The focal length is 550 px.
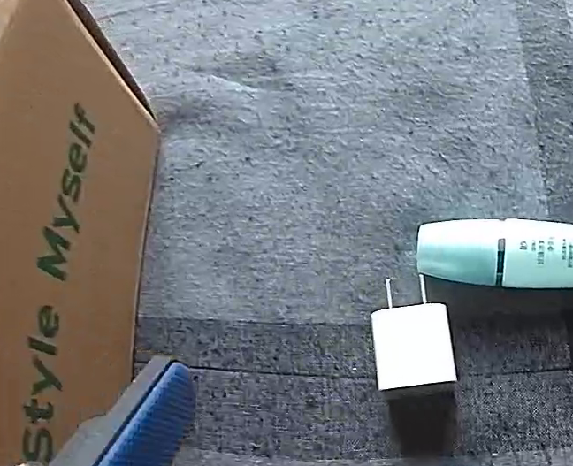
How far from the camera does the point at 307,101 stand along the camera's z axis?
255 millimetres

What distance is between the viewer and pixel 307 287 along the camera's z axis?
0.730 ft

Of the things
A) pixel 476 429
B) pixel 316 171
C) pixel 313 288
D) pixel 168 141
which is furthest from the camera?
pixel 168 141

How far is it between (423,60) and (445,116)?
0.111 feet

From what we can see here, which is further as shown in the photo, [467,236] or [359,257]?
[359,257]

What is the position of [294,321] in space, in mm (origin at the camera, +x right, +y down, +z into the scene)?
(2, 35, 218)

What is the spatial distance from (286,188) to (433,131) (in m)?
0.07

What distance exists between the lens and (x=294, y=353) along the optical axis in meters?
0.21

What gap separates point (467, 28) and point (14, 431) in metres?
0.26

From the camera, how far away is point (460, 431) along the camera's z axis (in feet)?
0.61

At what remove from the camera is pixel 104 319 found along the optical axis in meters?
0.21

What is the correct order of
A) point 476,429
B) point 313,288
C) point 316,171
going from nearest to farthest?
1. point 476,429
2. point 313,288
3. point 316,171

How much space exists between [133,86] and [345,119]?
10.0 cm

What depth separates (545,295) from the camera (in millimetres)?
195

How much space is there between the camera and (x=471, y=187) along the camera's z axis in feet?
0.72

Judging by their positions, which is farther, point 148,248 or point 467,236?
point 148,248

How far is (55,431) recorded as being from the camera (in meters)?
0.17

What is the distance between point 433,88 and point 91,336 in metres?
0.18

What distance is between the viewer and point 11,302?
15.7 centimetres

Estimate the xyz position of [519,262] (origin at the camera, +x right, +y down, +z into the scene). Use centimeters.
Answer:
(8.4, 1.1, 18.6)

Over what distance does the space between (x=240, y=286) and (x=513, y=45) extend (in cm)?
17.3

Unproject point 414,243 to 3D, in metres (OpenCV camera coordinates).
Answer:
(0.052, 0.004, 0.219)

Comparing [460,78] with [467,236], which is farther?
[460,78]
